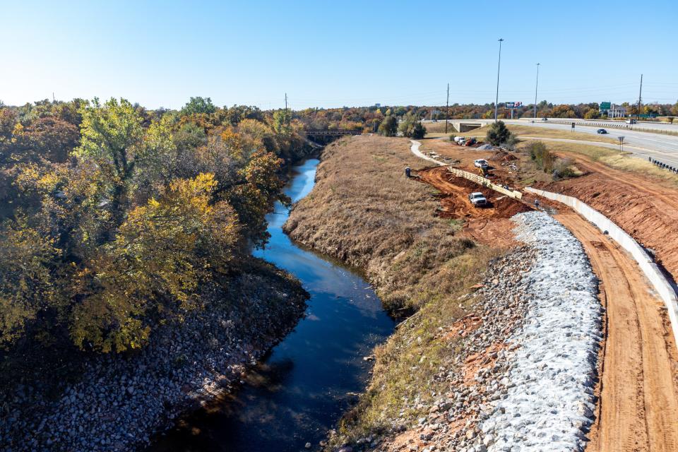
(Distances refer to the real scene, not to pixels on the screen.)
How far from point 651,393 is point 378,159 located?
65.4 m

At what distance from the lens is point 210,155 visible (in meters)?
35.5

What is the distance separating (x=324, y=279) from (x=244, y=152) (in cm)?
1384

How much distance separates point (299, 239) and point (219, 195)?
1441cm

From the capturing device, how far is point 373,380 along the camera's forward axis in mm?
22203

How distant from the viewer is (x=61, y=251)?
2025 centimetres

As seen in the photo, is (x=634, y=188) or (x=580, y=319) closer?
(x=580, y=319)

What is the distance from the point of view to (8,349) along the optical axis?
18.6 meters

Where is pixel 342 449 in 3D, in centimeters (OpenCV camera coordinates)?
(15, 876, 1689)

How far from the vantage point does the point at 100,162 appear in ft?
82.6

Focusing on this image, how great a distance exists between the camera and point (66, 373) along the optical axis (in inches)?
763

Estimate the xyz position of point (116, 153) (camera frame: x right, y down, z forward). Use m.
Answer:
(-13.42, -4.37, 26.05)

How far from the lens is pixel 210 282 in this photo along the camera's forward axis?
2823 cm

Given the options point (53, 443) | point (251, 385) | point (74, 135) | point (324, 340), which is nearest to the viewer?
point (53, 443)

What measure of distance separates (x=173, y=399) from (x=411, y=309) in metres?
15.4

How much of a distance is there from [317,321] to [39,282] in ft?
53.0

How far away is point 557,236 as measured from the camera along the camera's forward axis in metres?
30.6

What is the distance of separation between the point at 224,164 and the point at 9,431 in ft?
72.3

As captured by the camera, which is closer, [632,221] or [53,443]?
[53,443]

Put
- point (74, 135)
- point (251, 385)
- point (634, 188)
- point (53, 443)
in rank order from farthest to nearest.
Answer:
1. point (74, 135)
2. point (634, 188)
3. point (251, 385)
4. point (53, 443)

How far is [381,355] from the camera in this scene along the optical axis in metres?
23.7

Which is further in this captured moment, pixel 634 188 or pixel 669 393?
pixel 634 188

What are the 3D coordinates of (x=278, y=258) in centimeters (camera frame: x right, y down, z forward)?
(-562, 306, 4016)
